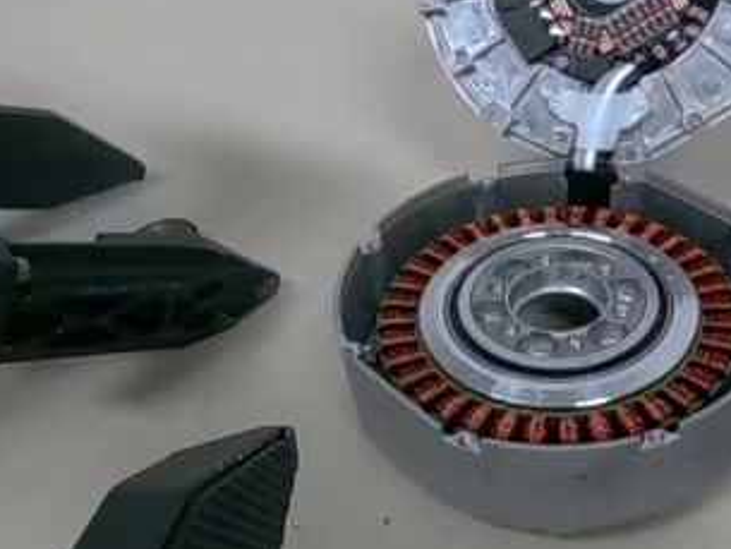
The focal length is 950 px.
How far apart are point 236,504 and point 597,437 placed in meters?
0.098

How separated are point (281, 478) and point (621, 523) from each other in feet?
0.331

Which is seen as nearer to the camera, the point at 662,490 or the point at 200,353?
the point at 662,490

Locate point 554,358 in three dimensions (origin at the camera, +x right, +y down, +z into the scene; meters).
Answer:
(0.037, 0.016, 0.182)

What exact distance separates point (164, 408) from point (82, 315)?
31 millimetres

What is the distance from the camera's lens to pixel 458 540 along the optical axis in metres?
0.182

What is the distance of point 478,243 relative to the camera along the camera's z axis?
0.214 metres

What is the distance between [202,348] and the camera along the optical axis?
236 mm

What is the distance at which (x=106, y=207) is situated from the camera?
29.0 cm

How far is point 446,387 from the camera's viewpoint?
7.21 inches

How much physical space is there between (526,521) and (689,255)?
0.236 ft

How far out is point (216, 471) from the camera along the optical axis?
0.084 metres

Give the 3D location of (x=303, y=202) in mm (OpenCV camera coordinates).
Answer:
(-17, -20, 278)

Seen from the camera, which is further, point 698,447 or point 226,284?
point 226,284

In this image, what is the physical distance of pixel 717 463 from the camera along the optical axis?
171 mm

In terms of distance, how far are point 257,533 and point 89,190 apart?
0.216 meters

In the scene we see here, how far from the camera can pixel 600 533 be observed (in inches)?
6.96

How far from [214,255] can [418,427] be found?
0.074 m

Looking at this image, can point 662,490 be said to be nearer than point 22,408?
Yes

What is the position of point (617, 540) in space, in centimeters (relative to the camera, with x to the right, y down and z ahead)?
(4.8, 5.1, 17.4)

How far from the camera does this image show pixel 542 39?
229 millimetres
